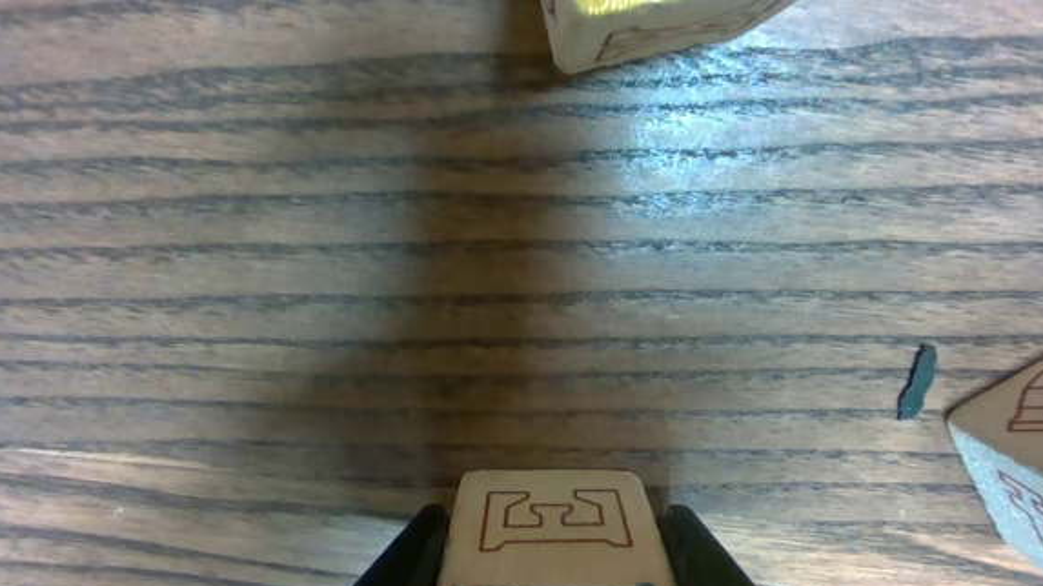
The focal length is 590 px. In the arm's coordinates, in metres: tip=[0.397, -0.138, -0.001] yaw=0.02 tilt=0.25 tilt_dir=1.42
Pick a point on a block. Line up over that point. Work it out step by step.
Block: at (557, 585)
Where the gripper would land: (545, 538)
Error right in the image: about 0.001 m
Error up in the image: about 0.007 m (measured parallel to the ground, though from here the point appears below the landing spot)
Image right, in the arm's axes = (cos(yaw), sin(yaw)) = (cos(0.02), sin(0.02)) = (1.000, 0.020)
Image up, in the arm's axes = (-sin(yaw), cos(yaw)) = (-0.020, 1.000)
Move = error right * image right + error up * image up = 0.001 * (1.000, 0.020) + 0.007 * (-0.020, 1.000) = (0.001, 0.007) m
Goal = tip + move = (0.397, -0.138) + (0.001, 0.007) = (0.398, -0.131) m
Length of the move = sqrt(0.001^2 + 0.007^2) = 0.007 m
Already lined up (within 0.02 m)? 0.007 < 0.02, so yes
